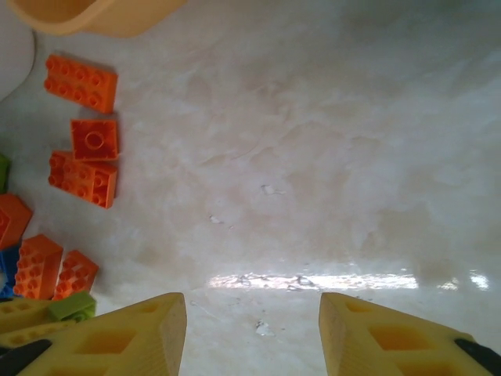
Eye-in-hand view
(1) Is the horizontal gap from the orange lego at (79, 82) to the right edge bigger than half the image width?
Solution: yes
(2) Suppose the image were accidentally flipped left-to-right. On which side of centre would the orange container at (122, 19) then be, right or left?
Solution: right
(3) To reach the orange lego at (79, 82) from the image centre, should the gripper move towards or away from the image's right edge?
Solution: away from
